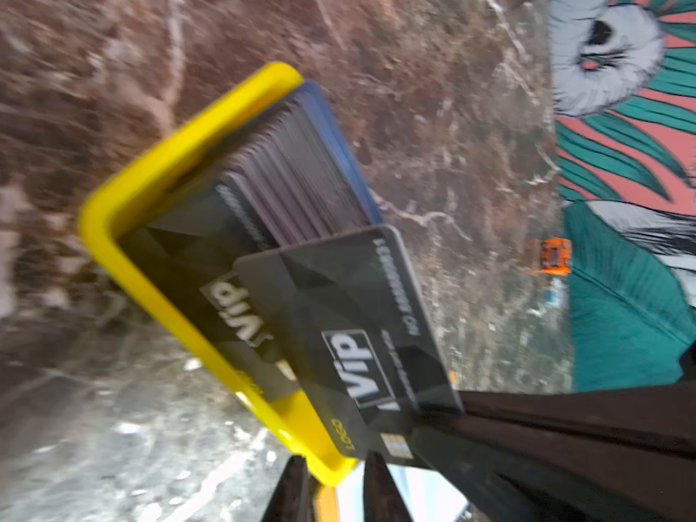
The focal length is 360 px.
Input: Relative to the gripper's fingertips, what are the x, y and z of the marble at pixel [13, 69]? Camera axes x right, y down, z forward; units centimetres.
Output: [-9.6, -10.6, 1.7]
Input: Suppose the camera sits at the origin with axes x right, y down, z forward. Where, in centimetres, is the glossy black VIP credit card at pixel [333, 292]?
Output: [0.1, 0.7, 9.8]
